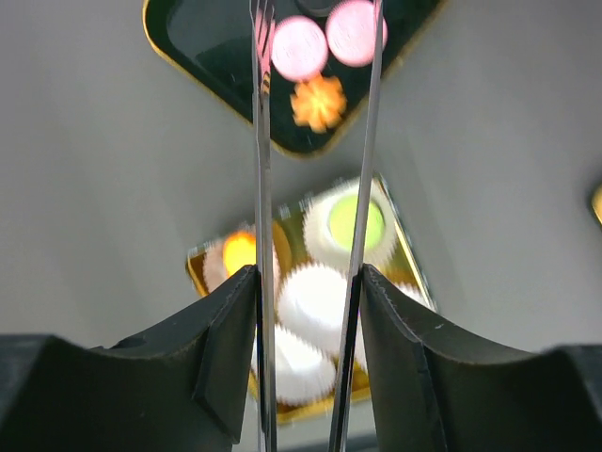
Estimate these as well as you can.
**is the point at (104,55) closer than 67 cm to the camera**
yes

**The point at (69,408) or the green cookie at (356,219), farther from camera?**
the green cookie at (356,219)

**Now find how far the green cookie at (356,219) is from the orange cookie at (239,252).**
~9.9 cm

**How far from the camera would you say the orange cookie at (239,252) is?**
~30.2 cm

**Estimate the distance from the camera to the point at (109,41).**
~31.0 cm

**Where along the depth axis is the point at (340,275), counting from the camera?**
~30.2 cm

